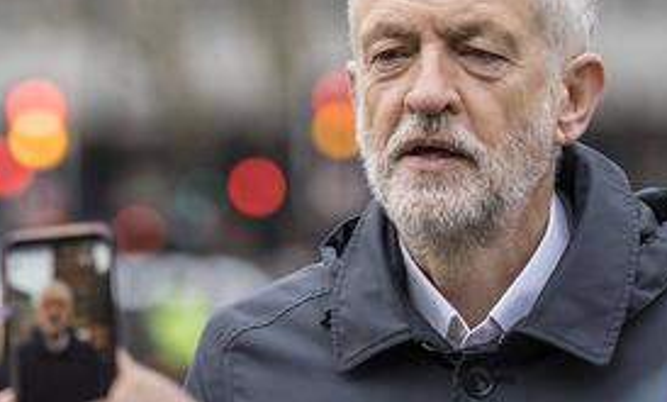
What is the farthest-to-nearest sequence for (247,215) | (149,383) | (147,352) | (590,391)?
(247,215) → (147,352) → (590,391) → (149,383)

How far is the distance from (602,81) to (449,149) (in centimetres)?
41

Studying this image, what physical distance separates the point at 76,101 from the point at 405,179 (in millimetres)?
58883

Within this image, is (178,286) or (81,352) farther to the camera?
(178,286)

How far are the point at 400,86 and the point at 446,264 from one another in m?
0.32

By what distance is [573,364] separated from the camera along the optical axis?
184 inches

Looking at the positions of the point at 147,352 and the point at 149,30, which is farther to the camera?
the point at 149,30

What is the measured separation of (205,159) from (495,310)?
46.4 m

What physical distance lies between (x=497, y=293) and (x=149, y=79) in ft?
139

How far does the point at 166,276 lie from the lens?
25334 mm

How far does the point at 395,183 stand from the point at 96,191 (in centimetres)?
5904

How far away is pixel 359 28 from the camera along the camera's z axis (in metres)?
5.10

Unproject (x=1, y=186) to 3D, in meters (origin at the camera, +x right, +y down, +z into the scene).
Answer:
(-5.16, -0.23, 46.58)

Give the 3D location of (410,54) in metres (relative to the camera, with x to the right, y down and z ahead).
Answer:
(0.13, -0.24, 5.04)

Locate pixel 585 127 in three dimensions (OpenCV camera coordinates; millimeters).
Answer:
(442, -128, 5278)

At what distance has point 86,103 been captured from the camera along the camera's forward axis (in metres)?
63.6

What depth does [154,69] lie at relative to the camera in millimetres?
45011

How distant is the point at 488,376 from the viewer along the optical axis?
4.67 m

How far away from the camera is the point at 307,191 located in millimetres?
48930

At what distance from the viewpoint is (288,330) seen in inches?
193

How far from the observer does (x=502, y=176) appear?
4.95 m

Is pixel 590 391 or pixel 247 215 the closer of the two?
pixel 590 391

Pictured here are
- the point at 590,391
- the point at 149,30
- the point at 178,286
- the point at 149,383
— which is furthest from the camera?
the point at 149,30
